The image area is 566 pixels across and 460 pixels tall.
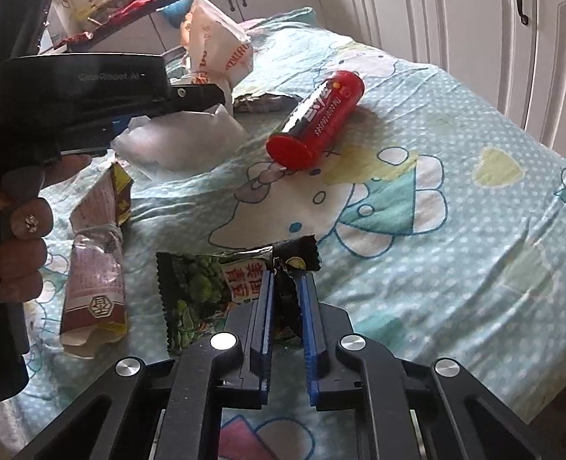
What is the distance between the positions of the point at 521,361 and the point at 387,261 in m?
0.07

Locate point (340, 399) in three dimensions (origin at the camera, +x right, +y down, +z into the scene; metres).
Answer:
(0.014, 0.042, 0.067)

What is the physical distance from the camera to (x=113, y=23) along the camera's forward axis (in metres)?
1.05

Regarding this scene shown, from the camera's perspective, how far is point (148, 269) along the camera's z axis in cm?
16.7

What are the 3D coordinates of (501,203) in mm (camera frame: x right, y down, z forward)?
(113, -12, 129)

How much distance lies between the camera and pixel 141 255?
0.576 ft

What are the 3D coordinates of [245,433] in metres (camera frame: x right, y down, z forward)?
(-0.014, 0.077, 0.096)

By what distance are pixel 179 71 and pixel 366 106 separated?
10.05 inches

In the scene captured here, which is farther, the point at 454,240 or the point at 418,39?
the point at 418,39

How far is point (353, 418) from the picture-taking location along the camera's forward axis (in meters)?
0.09

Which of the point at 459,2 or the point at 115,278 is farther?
the point at 459,2

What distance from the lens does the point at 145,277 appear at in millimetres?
164

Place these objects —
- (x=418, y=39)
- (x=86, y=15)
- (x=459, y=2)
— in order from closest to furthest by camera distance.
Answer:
(x=459, y=2)
(x=418, y=39)
(x=86, y=15)

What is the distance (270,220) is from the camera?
16.7 cm

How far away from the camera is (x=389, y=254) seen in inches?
5.22

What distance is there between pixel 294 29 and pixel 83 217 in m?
0.40

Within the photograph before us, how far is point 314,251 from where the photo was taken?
0.422ft

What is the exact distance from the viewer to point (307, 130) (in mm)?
175

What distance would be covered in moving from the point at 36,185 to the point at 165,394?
0.11 m

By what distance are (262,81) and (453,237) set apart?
0.25 m

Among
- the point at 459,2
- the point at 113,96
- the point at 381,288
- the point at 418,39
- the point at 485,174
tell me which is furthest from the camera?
the point at 418,39

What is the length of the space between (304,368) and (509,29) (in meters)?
0.76

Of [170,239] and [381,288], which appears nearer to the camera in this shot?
[381,288]
